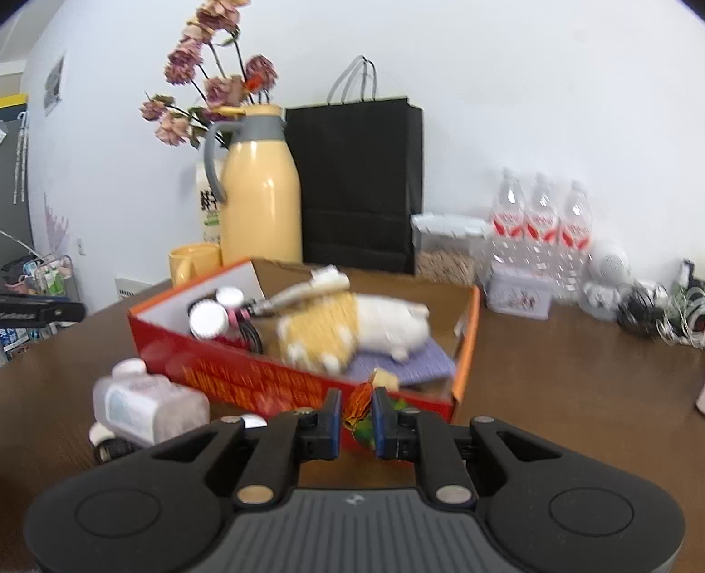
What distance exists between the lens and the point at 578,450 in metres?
0.215

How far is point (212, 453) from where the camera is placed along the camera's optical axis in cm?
6.6

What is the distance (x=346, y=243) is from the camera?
0.597 metres

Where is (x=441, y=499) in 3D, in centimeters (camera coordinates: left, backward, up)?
(-1.6, -5.1, -3.8)

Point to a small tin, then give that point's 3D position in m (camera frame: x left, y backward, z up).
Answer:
[519,295], at (-0.257, -0.475, -0.010)

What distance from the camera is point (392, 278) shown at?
41.6 centimetres

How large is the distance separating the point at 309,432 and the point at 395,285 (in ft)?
1.106

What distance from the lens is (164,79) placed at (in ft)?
2.606

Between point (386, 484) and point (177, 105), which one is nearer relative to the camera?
point (386, 484)

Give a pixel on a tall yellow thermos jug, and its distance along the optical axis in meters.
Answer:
(261,198), 0.487 meters

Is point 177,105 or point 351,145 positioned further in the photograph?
point 177,105

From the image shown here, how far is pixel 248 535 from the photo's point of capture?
4.1cm

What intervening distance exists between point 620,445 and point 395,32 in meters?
0.750

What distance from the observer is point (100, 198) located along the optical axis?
110.2 cm

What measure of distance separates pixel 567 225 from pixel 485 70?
1.053 ft

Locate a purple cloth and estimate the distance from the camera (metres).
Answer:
[415,363], 0.289 metres

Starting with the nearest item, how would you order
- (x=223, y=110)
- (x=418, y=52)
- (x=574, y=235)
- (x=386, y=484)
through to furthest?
(x=386, y=484), (x=223, y=110), (x=574, y=235), (x=418, y=52)

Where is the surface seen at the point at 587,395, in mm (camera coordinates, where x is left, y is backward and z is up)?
(-254, -285, -111)

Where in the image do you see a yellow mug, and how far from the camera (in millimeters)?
(193,261), 503 millimeters

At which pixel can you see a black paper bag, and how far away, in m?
(360, 184), 0.556 m

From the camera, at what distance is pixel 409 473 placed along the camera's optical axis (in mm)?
212

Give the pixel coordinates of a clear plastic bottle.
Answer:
(149, 406)

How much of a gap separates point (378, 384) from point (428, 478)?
0.193 metres
